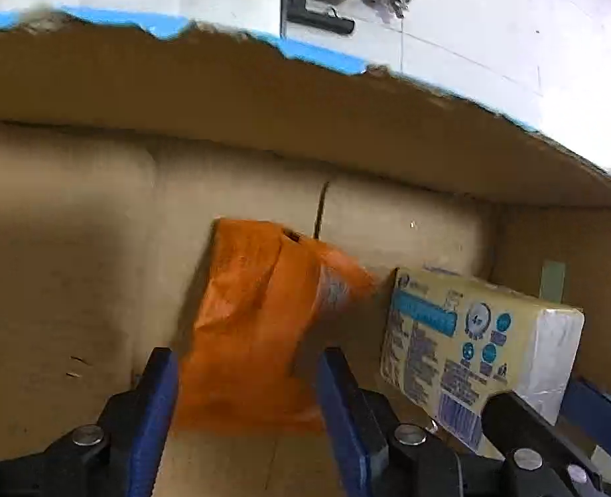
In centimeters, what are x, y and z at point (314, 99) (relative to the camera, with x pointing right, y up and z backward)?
(0.3, 3.9, -10.3)

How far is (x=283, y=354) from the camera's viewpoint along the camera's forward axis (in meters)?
0.173

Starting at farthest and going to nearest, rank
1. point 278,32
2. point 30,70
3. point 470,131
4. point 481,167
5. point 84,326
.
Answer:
point 278,32
point 84,326
point 481,167
point 470,131
point 30,70

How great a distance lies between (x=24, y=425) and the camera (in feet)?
0.529

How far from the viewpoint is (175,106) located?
0.119m

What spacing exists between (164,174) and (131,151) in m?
0.019

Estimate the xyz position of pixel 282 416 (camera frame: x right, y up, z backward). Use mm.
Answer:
(-9, -79, -181)

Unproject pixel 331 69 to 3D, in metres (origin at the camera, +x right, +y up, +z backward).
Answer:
(0.006, 0.038, -0.081)

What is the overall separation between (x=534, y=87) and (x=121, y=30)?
4.889 feet

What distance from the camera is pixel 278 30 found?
487 mm

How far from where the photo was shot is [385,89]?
3.52 inches

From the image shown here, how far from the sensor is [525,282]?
8.03 inches

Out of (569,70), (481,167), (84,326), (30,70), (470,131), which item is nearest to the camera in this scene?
(30,70)

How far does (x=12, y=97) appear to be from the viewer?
0.106 m

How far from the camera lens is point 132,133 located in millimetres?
165

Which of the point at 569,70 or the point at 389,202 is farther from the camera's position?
the point at 569,70

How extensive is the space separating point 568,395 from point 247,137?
6.72 inches

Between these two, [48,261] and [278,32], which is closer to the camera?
[48,261]

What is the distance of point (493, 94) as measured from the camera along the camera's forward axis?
1.116 m

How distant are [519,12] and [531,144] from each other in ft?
4.998

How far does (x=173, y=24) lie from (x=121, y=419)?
3.29 inches

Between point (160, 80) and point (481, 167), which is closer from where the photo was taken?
point (160, 80)

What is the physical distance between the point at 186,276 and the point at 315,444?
11.8 cm
